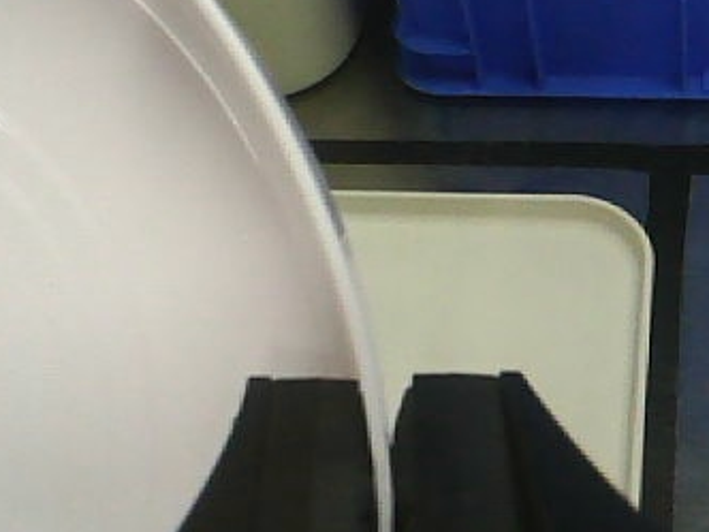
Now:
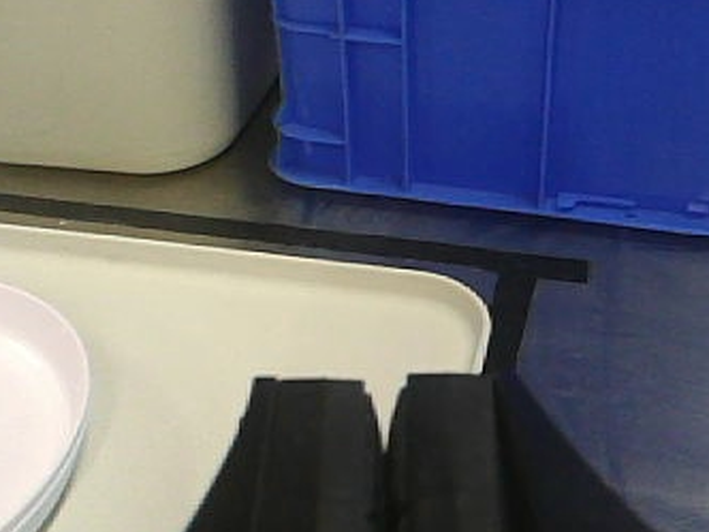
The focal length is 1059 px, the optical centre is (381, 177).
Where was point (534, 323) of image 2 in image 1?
[694, 229]
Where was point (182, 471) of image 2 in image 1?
hidden
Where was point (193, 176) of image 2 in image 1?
[320, 91]
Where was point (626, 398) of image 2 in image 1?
out of view
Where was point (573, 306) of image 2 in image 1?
out of view
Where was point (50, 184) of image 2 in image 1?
hidden
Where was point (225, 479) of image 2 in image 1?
on the gripper
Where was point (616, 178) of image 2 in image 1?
out of view
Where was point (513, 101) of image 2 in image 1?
out of view
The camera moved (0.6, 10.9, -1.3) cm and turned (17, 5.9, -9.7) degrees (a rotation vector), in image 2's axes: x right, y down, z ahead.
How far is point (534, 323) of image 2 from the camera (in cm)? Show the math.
Match in image 1: (694, 229)
Lens distortion: small
Corrected for the turn = (694, 229) rotated by (-17, -5.9, 9.7) degrees = (554, 598)
Shift in y = 598 - 323 = 275 px
Pixels from centre = 598 - 177 = 421 px
Depth = (focal length × move down - pixels from centre × move ahead) / shift = (1059 × 10.9 - 421 × (-1.3)) / 275 = (11543.1 - (-547.3)) / 275 = 12090.4 / 275 = 44.0 cm
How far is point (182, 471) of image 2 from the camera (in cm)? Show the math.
Match in image 1: hidden, so can't triangulate
Depth by eye ≈ 36.1 cm
